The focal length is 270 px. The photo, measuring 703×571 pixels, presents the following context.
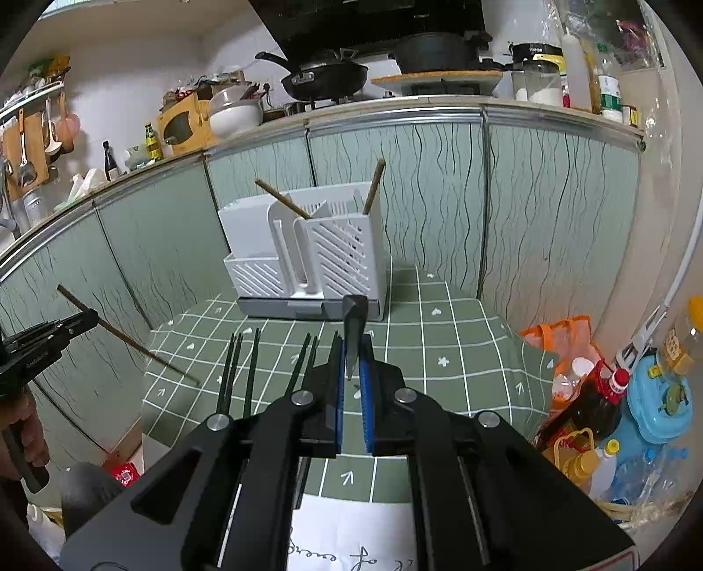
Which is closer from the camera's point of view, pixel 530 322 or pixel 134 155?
pixel 530 322

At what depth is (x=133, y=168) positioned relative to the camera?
2.995 ft

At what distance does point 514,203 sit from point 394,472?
1.897 feet

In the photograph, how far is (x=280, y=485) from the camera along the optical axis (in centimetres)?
4.6

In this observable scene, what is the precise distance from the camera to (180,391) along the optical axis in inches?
12.17

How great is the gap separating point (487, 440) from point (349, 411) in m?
0.239

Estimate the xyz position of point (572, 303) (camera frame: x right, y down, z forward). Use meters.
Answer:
(0.624, 0.063, 0.561)

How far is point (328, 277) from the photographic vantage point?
1.207ft

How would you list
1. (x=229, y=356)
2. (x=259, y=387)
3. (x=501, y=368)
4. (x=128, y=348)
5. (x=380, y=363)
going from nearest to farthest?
1. (x=380, y=363)
2. (x=501, y=368)
3. (x=259, y=387)
4. (x=229, y=356)
5. (x=128, y=348)

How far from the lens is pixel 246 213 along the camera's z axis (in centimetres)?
36.3

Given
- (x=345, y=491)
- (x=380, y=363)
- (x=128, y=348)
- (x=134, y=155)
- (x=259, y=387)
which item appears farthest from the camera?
(x=134, y=155)

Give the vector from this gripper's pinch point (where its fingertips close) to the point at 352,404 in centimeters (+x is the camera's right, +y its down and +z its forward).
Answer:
(0.3, 10.1, 15.0)

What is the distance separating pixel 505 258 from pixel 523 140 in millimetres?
293

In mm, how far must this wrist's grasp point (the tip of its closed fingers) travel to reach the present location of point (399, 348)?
227

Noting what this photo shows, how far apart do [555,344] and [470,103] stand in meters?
0.577

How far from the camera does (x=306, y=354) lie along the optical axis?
0.353 m

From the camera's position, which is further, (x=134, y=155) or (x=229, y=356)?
(x=134, y=155)

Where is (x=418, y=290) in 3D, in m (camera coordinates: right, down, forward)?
(0.117, 0.016, 0.445)

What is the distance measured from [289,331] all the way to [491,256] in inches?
20.16

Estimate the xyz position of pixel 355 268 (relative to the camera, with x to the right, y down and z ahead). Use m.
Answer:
(0.008, -0.016, 0.350)

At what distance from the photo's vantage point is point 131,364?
62.1 cm

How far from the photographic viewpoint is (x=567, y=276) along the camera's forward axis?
1.755 feet

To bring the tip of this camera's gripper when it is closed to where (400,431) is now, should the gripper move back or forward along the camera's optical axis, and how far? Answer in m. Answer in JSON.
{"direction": "back", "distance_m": 0.060}

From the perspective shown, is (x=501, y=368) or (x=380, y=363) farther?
(x=501, y=368)

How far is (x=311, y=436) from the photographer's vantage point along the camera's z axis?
67 mm

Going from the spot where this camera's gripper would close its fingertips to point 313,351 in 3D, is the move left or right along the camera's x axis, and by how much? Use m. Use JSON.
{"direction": "left", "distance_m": 0.049}

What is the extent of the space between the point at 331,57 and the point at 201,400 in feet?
3.367
